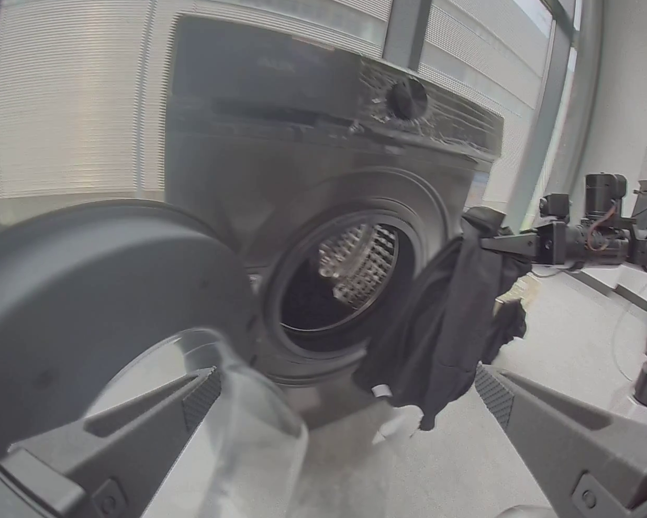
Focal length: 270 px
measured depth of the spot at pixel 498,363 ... 957 mm.
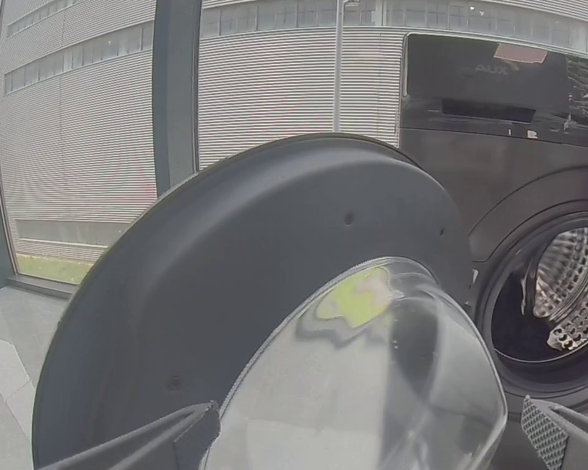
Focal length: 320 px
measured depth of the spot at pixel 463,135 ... 345 mm.
